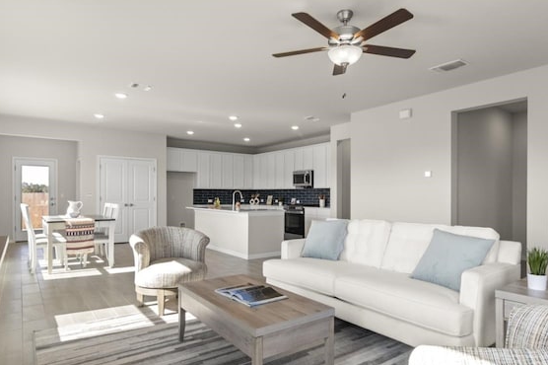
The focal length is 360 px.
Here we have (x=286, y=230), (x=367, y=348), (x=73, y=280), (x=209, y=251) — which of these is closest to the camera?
(x=367, y=348)

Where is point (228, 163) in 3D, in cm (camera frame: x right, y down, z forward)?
(-127, -54, 1011)

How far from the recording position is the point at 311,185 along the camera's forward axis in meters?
8.41

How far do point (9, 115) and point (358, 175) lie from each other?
21.4ft

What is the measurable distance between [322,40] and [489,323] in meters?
2.63

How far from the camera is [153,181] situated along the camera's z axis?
848 cm

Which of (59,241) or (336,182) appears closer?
(59,241)

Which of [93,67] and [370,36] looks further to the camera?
[93,67]

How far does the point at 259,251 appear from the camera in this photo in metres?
6.46

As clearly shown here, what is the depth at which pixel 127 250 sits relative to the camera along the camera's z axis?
716 cm

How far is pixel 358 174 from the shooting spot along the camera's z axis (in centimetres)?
620

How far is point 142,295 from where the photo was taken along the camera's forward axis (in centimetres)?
366

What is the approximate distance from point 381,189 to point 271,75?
8.80ft

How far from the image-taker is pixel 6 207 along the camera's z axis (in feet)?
25.6

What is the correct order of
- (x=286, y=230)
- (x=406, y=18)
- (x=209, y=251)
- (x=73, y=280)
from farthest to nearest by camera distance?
1. (x=286, y=230)
2. (x=209, y=251)
3. (x=73, y=280)
4. (x=406, y=18)

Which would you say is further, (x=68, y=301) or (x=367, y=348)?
(x=68, y=301)

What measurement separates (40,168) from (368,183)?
283 inches

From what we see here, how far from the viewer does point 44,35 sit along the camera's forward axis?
3.24m

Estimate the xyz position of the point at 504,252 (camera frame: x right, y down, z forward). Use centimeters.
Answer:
(181, 54, 280)

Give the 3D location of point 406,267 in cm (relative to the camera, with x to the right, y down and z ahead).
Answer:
(119, 76, 322)

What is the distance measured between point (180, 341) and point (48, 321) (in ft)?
4.62

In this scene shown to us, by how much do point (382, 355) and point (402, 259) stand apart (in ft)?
3.14

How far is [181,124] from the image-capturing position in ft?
24.4
